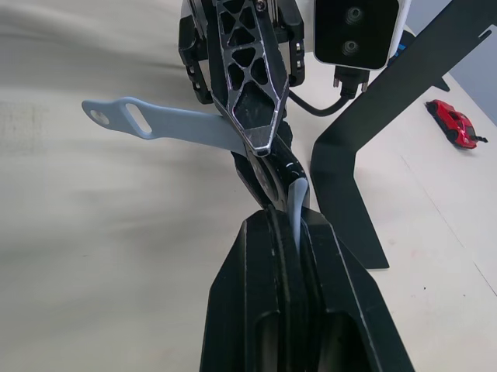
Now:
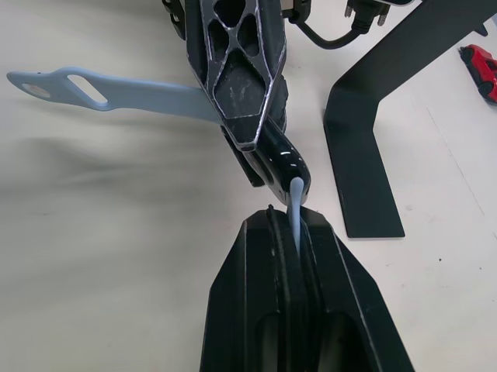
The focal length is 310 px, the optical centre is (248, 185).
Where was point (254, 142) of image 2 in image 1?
moved
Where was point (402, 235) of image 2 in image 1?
[386, 266]
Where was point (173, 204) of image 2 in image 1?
[187, 244]
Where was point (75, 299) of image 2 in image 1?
[110, 324]
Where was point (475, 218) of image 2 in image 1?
[455, 250]
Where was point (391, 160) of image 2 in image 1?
[372, 202]
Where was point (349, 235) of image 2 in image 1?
hidden
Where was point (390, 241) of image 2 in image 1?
[376, 272]
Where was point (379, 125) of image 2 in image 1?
[358, 173]
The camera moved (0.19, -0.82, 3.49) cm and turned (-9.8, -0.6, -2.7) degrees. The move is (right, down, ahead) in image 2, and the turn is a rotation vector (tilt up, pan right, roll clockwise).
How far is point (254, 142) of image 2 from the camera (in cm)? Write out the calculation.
In image 1: it moved, so can't triangulate
Depth ≈ 8.2 cm
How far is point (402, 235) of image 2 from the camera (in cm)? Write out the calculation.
In image 1: (386, 266)
Lens distortion: small
With the camera's turn undone = (386, 266) rotated by (9.8, 0.6, 2.7) degrees = (383, 218)
Disparity in x = 383 − 402 = -19 px
Pixels from centre = 383 − 248 = 135 px
Depth = (focal length × move right − pixels from centre × move ahead) ÷ disparity = (310 × 0.19 − 135 × 3.49) ÷ (-19) = (58.9 − 471.15) ÷ (-19) = -412.25 ÷ (-19) = 21.7 cm
